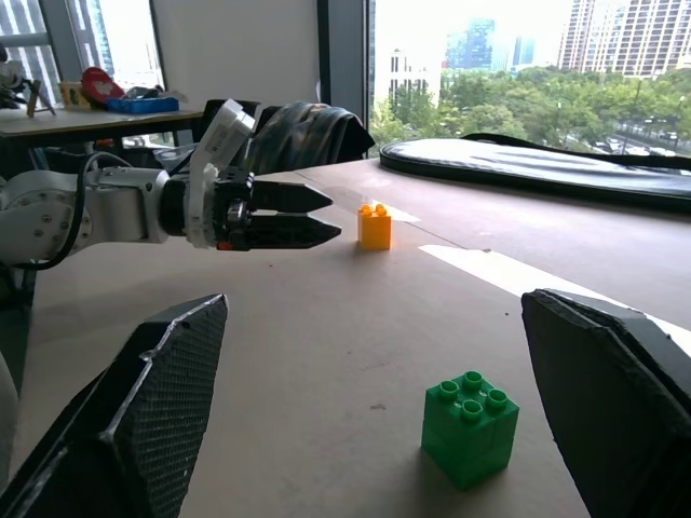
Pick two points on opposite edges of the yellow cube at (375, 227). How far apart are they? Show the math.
Actual span ≈ 3.3 cm
Endpoints: (358, 227), (391, 227)
Apparent span = 391 - 358 = 33 px
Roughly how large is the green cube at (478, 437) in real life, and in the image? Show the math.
Actual span ≈ 5.3 cm
Endpoints: (434, 386), (505, 467)
Apparent span = sqrt((505 - 434)^2 + (467 - 386)^2) = 108 px
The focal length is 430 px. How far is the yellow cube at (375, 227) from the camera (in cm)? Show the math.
Depth = focal length * actual span / apparent span = 430 * 3.3 / 33 = 43.0 cm
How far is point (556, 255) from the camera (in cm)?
42.1
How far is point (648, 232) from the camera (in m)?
0.461
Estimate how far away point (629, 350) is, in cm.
6.8
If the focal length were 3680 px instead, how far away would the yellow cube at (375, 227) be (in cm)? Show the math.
Depth = focal length * actual span / apparent span = 3680 * 3.3 / 33 = 368.0 cm
